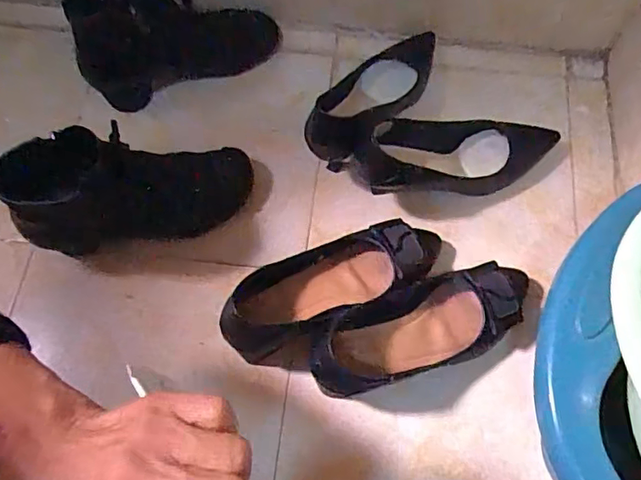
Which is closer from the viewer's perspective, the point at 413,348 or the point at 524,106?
the point at 413,348

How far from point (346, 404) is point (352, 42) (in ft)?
1.453

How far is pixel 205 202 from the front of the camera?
60.2cm

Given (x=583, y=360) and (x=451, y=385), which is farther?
(x=451, y=385)

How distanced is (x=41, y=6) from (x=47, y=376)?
0.619m

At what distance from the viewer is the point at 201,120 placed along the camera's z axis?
26.52 inches

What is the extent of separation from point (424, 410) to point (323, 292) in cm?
15.2

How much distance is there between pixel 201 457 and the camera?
235 mm

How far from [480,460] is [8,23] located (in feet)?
2.556

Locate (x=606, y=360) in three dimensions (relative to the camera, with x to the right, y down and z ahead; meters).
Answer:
(0.206, 0.087, 0.385)

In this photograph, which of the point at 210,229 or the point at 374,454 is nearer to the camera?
the point at 374,454

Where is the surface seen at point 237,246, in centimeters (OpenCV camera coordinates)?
(-9.2, 0.7, 60.3)

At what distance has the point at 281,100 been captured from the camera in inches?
27.07

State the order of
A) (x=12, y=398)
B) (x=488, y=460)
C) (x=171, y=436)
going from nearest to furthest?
(x=171, y=436), (x=12, y=398), (x=488, y=460)

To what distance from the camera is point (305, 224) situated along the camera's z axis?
612mm

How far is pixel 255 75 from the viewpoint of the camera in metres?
0.691

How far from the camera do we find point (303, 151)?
2.130 feet

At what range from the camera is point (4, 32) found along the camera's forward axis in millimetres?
730

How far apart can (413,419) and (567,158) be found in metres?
0.352

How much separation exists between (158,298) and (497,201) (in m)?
0.389

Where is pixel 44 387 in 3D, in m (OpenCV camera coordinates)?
(-0.140, 0.075, 0.281)

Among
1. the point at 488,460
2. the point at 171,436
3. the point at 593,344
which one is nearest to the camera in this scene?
the point at 171,436

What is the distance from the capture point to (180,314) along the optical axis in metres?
0.573
